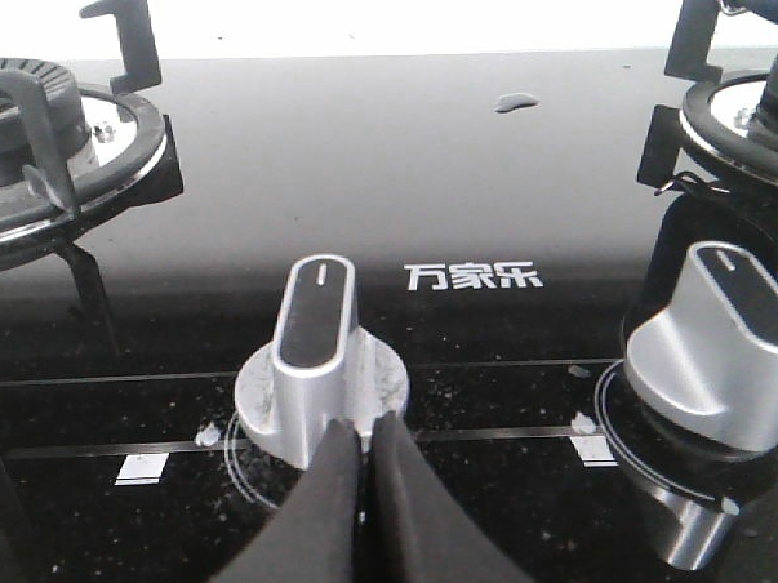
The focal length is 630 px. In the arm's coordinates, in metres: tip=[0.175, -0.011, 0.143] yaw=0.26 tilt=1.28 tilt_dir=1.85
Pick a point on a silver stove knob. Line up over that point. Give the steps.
Silver stove knob: pixel (318, 356)
Going straight down, the gripper lands at: (367, 569)
Gap right in the image ~ -0.010 m
Gap up in the image ~ 0.022 m
Image right, in the arm's axes = (cos(yaw), sin(yaw)) = (cos(0.26), sin(0.26)) = (0.966, 0.257)
Image up, in the arm's axes = (-sin(yaw), cos(yaw)) = (-0.257, 0.966)
Move = gap right * image right + gap up * image up = -0.010 * (0.966, 0.257) + 0.022 * (-0.257, 0.966) = (-0.015, 0.019) m
Target = tip + move = (0.175, -0.011) + (-0.015, 0.019) = (0.160, 0.008) m
Length of the move = sqrt((-0.015)**2 + 0.019**2) = 0.024 m
Lined up already (within 0.02 m)? 0.024 >= 0.02, so no
